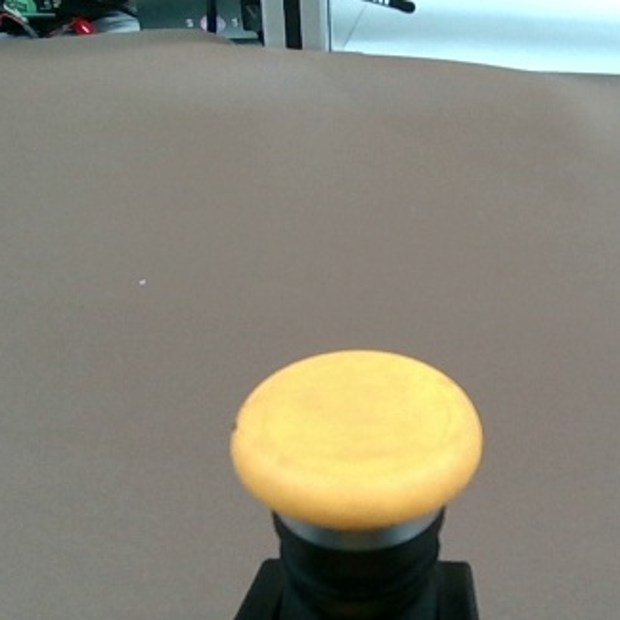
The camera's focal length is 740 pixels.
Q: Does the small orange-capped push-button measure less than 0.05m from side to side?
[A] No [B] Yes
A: B
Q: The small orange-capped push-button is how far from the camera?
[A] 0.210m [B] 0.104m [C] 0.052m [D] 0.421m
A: B
